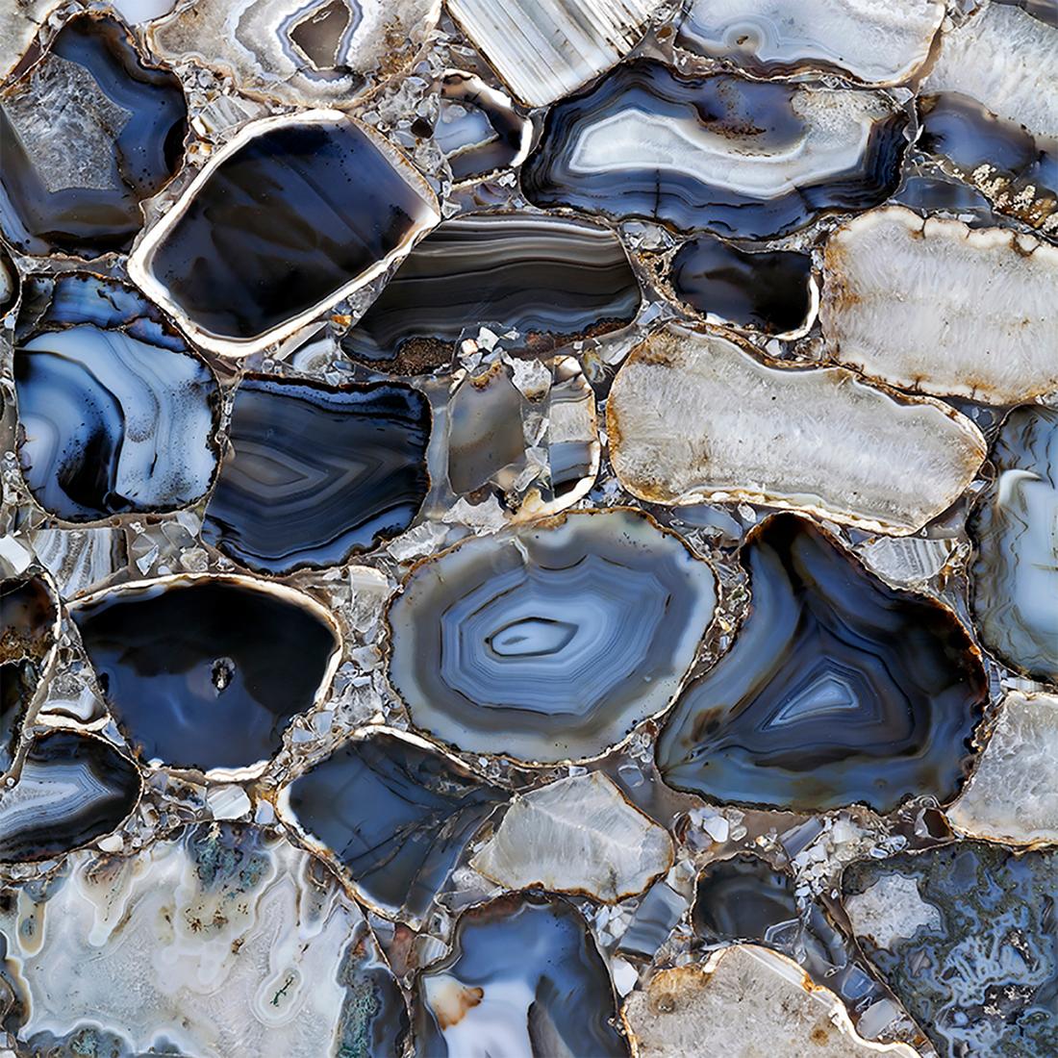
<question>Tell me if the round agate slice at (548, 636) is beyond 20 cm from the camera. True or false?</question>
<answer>true</answer>
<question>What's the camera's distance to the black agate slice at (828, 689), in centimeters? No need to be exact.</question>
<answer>30</answer>
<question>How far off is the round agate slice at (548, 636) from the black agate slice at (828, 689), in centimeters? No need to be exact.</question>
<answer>6</answer>
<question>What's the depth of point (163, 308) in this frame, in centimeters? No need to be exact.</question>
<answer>30</answer>
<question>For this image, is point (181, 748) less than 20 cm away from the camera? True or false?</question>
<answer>false</answer>
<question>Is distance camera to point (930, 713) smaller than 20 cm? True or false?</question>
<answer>false</answer>
